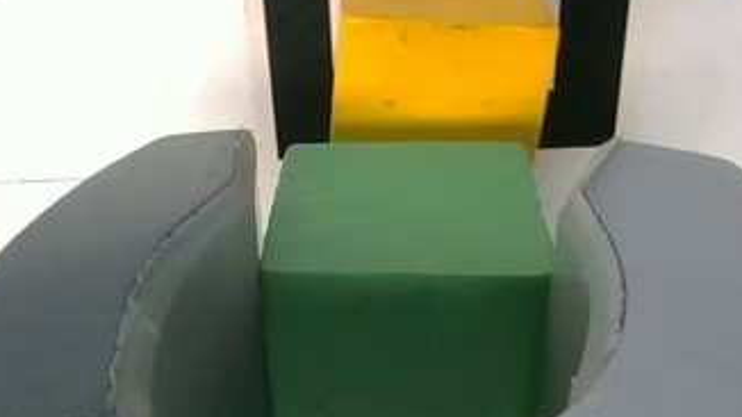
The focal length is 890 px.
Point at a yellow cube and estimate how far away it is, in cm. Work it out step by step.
Location: (447, 51)
Edge pixels: (338, 51), (554, 61)
Apparent span = √((554 - 338)² + (61 - 51)²) = 216 px
Actual span ≈ 3.9 cm
Depth = focal length · actual span / apparent span = 890 · 3.9 / 216 = 16.1 cm
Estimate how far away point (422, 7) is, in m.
0.17
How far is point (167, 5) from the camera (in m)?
0.25
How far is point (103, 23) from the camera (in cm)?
25.3
